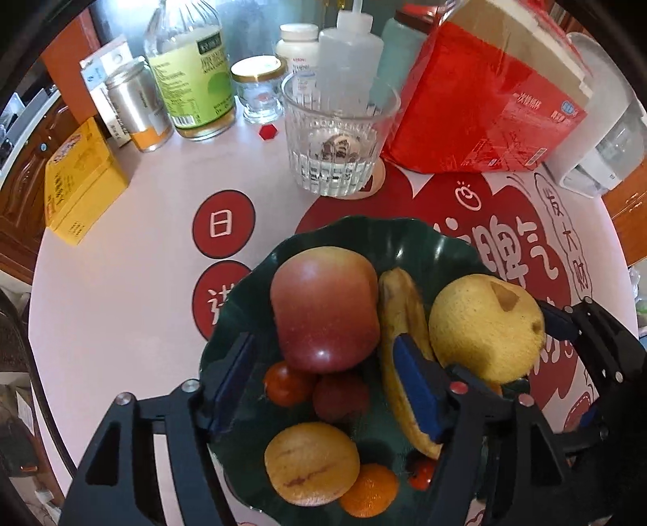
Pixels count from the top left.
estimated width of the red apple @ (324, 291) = 4.8 cm.
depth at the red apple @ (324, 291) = 10.8 cm.
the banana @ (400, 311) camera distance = 13.5 cm.
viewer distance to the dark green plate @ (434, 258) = 16.6 cm.
